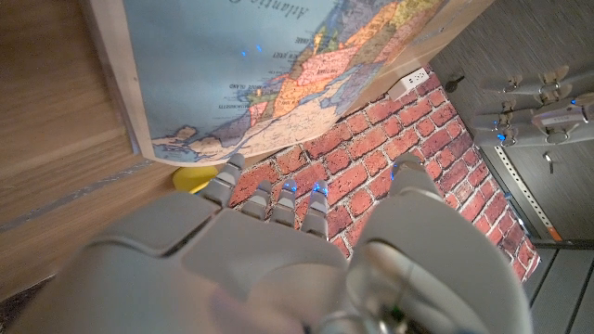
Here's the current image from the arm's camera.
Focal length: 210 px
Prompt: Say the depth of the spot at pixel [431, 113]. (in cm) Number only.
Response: 84.6

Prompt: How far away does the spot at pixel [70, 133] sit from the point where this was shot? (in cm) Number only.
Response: 16.8

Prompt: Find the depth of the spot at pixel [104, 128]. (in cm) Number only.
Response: 18.3

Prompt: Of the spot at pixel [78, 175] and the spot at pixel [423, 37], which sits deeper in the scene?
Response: spot at pixel [423, 37]

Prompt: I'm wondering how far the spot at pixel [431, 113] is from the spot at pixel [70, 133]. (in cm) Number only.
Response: 101.2

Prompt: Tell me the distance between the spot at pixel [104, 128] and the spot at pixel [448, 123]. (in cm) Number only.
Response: 105.9

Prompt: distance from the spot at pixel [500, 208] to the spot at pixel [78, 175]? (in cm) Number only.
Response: 122.7

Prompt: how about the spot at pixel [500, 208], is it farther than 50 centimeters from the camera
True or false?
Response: true

